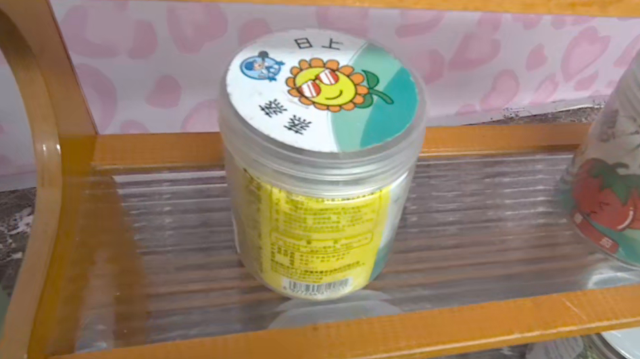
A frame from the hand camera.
Hey, how wide's the white-lidded jar located at (x=322, y=102)?
approximately 69 millimetres
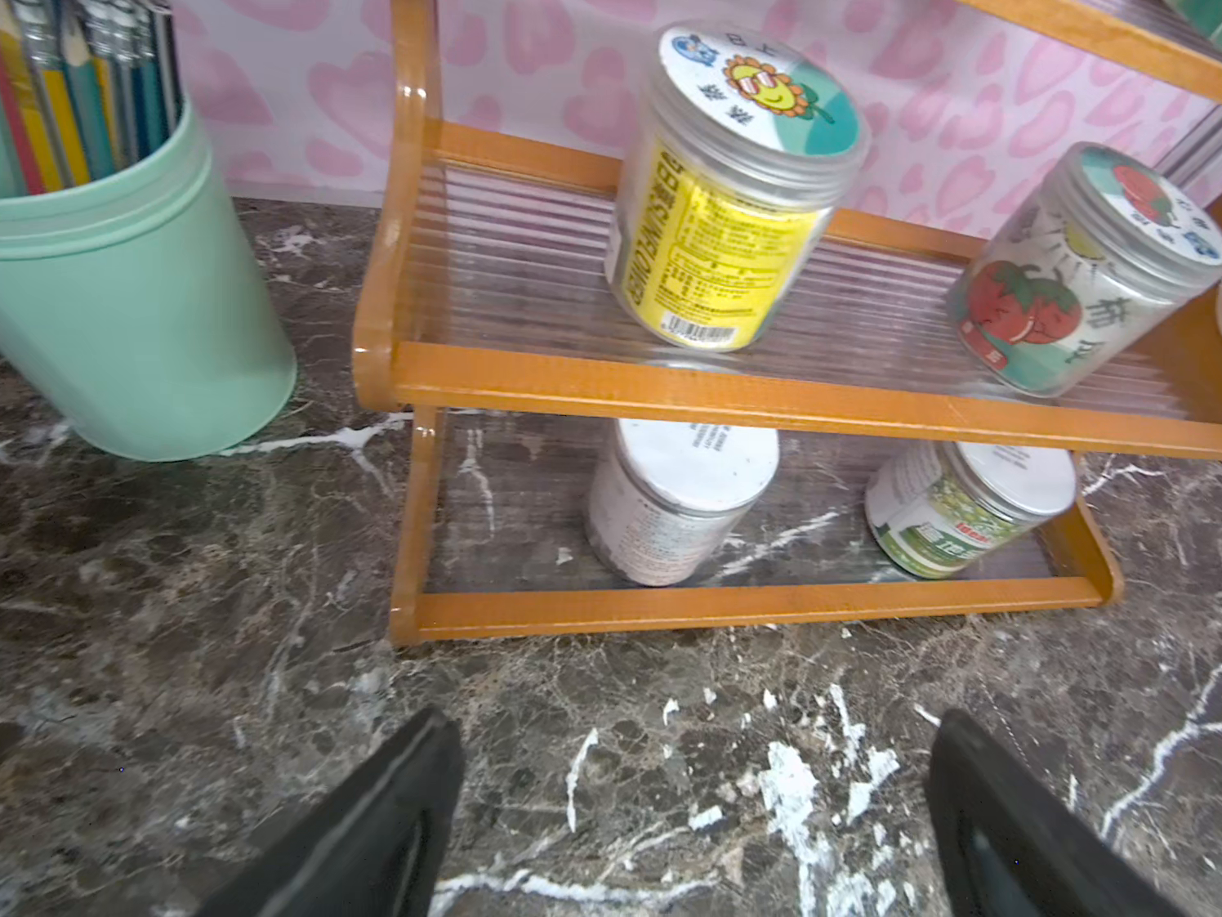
Hey, how wide's the sunflower-lidded jar located at (x=743, y=163)?
approximately 75 millimetres
